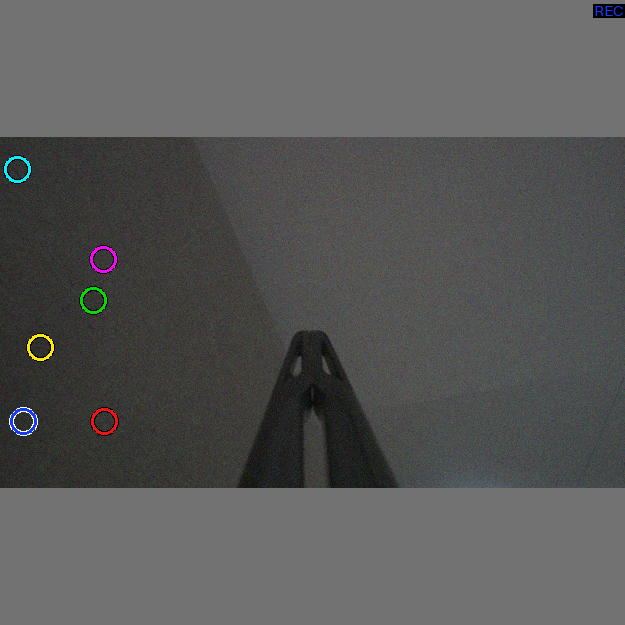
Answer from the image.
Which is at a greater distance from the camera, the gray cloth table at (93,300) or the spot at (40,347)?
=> gray cloth table at (93,300)
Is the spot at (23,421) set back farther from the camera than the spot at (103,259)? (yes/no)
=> No.
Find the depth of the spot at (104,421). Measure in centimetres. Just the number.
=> 15
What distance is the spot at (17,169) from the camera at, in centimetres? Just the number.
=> 13
